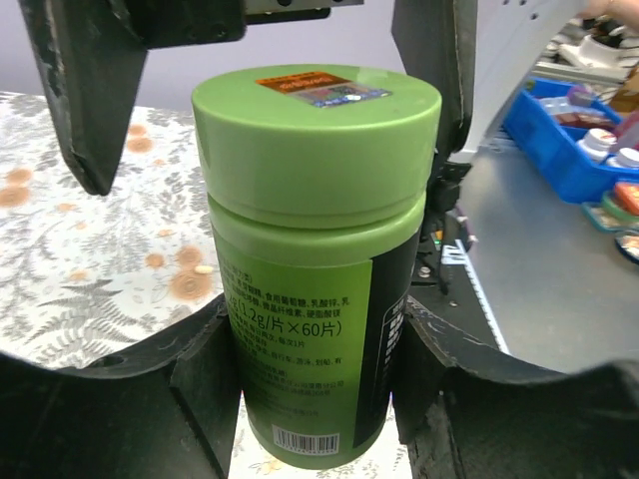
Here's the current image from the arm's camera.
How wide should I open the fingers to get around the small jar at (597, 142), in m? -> 0.049 meters.
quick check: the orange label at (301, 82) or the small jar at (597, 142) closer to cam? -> The orange label.
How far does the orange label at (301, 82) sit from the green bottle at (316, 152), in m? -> 0.028 meters.
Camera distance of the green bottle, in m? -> 0.060 meters.
